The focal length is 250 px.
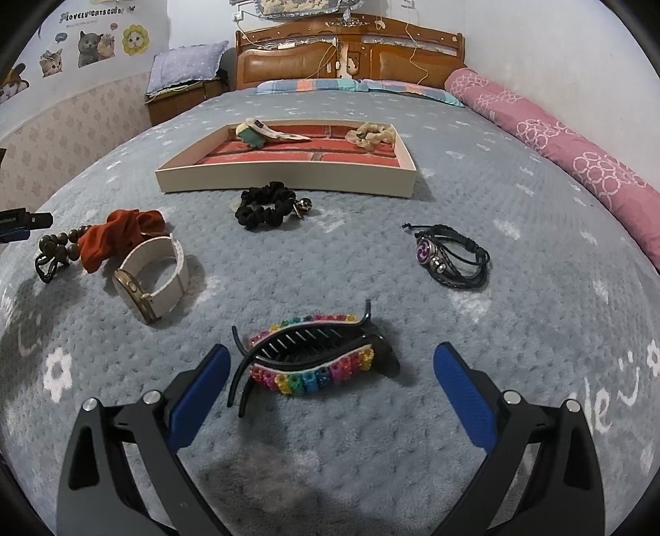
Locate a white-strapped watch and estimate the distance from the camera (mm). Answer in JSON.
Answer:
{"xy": [155, 278], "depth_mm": 177}

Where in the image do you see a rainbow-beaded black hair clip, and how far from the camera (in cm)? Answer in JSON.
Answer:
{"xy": [314, 367], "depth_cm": 11.0}

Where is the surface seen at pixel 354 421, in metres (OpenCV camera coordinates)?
(0.011, 0.071, 0.106)

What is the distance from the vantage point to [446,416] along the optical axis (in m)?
0.105

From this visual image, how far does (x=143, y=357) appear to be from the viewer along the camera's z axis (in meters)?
0.123

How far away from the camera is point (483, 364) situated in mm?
123

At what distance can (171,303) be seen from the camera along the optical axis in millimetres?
154

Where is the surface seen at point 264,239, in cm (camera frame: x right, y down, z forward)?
(-5.7, -2.7, 21.3)

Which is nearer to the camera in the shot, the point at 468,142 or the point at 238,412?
the point at 238,412

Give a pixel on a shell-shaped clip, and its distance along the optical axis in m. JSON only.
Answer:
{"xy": [256, 132], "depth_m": 0.371}

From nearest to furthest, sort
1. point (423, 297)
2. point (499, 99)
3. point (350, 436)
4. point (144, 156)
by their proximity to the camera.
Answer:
1. point (350, 436)
2. point (423, 297)
3. point (144, 156)
4. point (499, 99)

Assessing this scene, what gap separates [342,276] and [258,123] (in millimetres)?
359

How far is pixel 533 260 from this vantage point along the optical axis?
0.191 metres

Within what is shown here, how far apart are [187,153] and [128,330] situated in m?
0.305

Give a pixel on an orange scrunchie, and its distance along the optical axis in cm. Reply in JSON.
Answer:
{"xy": [120, 237], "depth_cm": 16.7}

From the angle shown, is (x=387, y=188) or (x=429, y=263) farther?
(x=387, y=188)

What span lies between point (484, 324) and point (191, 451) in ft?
0.614

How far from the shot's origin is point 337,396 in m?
0.115

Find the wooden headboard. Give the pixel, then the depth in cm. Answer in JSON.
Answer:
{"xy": [351, 54], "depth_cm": 133.9}

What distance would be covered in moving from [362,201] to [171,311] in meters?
0.209

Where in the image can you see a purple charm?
[450, 256]

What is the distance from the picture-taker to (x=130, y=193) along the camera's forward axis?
30.2 cm

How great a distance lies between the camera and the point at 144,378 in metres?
0.111
